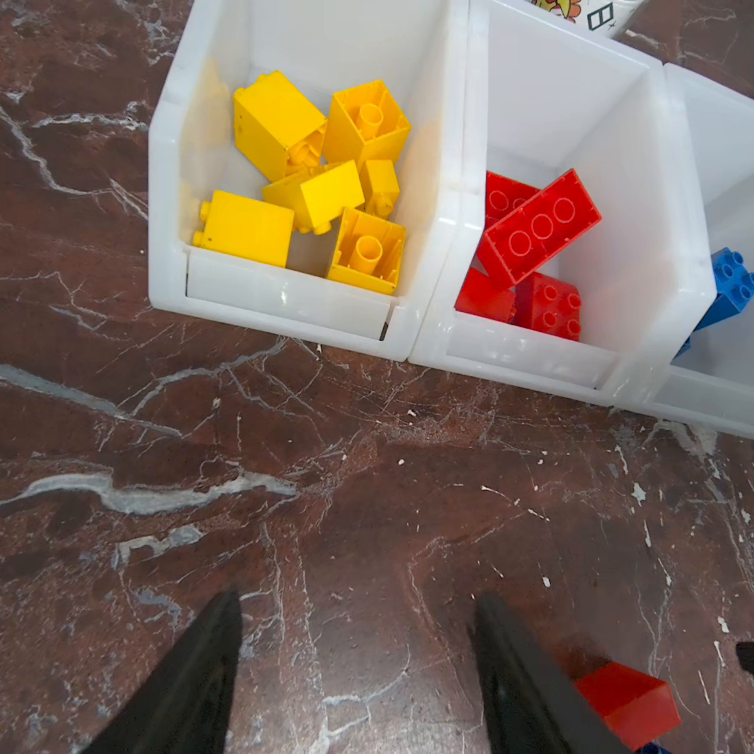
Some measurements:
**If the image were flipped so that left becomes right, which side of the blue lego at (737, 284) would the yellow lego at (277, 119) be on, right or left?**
right

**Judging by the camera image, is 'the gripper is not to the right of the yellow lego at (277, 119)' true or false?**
false

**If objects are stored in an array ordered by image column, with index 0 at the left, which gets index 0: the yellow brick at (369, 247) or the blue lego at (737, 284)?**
the yellow brick

